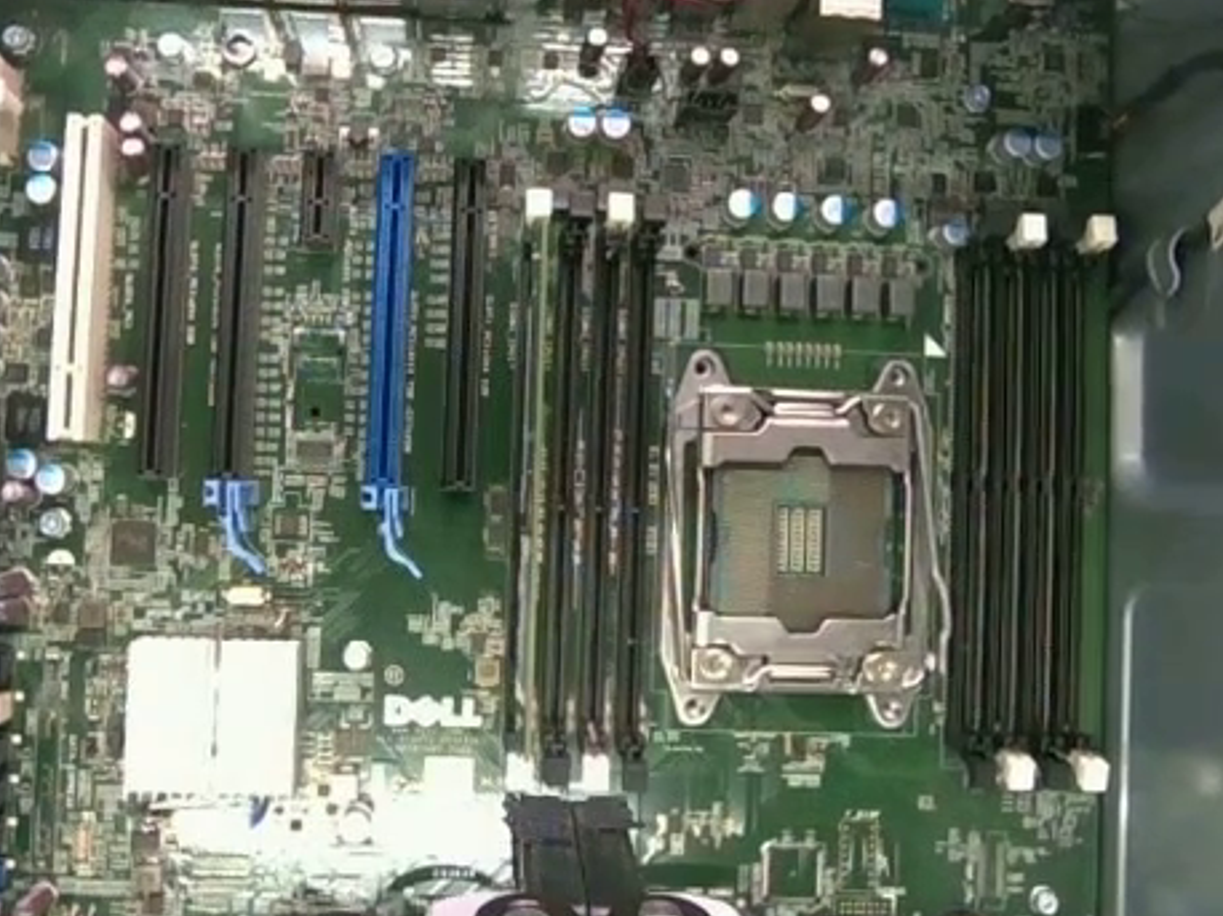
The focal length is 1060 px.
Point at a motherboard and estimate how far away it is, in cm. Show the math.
Pixel: (540, 401)
Opposite edges: (4, 496), (1101, 496)
Apparent span = 1101 - 4 = 1097 px
True span ≈ 30.5 cm
Depth = focal length * true span / apparent span = 1060 * 30.5 / 1097 = 29.5 cm
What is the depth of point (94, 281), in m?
0.278
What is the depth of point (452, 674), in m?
0.291
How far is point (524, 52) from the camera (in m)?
0.300
